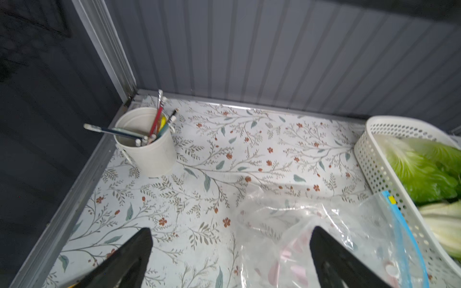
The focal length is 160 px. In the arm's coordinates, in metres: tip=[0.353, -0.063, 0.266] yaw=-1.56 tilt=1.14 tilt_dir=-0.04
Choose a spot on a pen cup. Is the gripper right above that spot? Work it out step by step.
Pen cup: at (152, 157)
Going straight down, the gripper lands at: (215, 264)
Gap right in the image ≈ -0.132 m
Gap up in the image ≈ 0.153 m
Image right, in the arm's axes = (cos(yaw), sin(yaw)) = (cos(-1.56), sin(-1.56)) = (0.011, -1.000)
Image up, in the arm's axes = (-sin(yaw), cos(yaw)) = (1.000, 0.011)
Move = gap right × image right + gap up × image up = -0.132 × (0.011, -1.000) + 0.153 × (1.000, 0.011) = (0.152, 0.134) m
New position = tip + move = (0.353, -0.063) + (0.152, 0.134) = (0.505, 0.071) m
Distance to move = √(0.152² + 0.134²) = 0.203 m
Lined up (within 0.02 m)? 0.203 ≥ 0.02, so no
